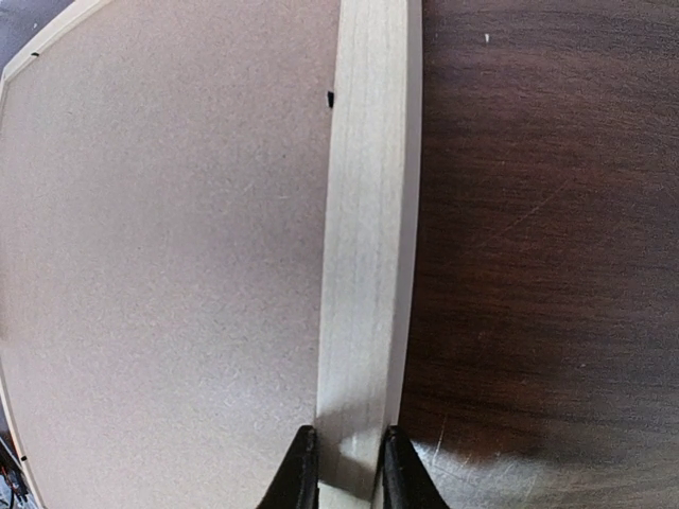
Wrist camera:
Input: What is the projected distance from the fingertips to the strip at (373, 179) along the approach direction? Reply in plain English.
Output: The strip at (373, 179): 20mm.
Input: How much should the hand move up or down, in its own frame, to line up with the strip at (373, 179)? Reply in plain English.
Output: You need 69mm up.
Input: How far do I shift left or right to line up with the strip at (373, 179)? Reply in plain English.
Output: Close to 5mm right.
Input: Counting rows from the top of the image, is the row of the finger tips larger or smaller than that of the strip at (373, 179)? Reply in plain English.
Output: The row number is larger for the finger tips.
